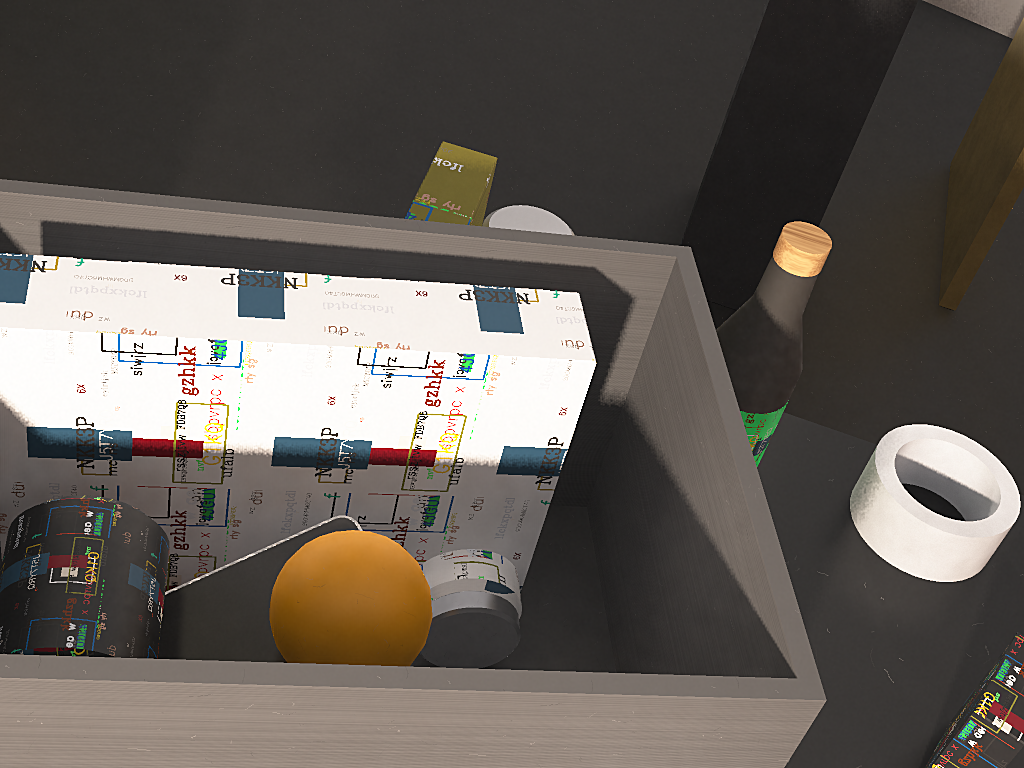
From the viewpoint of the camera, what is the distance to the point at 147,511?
2.425 ft

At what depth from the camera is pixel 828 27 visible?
2.082 metres

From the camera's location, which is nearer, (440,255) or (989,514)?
(440,255)

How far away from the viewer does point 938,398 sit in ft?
7.861

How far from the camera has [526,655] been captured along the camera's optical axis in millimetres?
833

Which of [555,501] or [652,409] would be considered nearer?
[652,409]

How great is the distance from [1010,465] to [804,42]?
30.86 inches

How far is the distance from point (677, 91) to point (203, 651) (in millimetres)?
2448

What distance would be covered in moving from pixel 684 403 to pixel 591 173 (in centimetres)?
197.2

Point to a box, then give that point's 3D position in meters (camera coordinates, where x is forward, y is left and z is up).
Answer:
[287, 403], at (0.696, 0.112, -0.010)

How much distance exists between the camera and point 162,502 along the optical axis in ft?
2.414

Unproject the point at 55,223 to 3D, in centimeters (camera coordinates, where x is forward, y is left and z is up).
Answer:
(72.5, 23.8, 8.4)

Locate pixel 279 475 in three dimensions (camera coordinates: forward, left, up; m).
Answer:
(0.733, 0.123, -0.048)

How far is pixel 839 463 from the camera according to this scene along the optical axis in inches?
40.05

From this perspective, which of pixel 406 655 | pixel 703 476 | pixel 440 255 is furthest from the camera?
pixel 440 255

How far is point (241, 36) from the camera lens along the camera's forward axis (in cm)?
278.0

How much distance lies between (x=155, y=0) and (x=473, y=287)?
2.317m

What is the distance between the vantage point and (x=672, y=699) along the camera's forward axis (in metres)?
0.568
